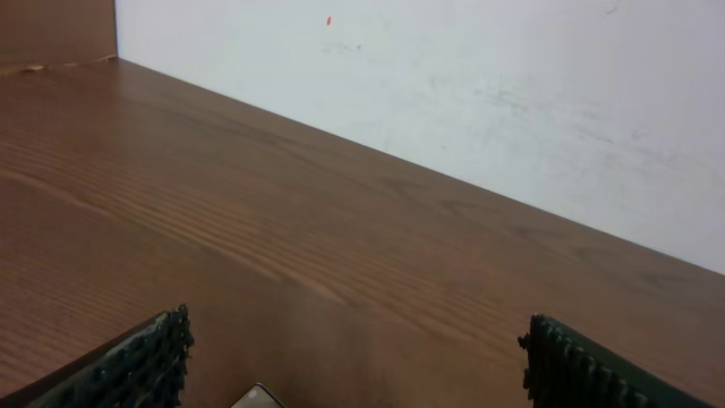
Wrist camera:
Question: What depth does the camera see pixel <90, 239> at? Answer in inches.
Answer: 11.7 inches

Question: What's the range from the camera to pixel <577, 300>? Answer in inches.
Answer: 16.9 inches

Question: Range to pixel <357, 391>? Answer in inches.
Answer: 10.2 inches

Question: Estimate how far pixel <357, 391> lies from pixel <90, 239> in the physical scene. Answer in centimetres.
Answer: 24.4 centimetres

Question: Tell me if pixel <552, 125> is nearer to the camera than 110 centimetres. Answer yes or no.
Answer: Yes

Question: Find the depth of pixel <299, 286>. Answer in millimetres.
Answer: 322 millimetres

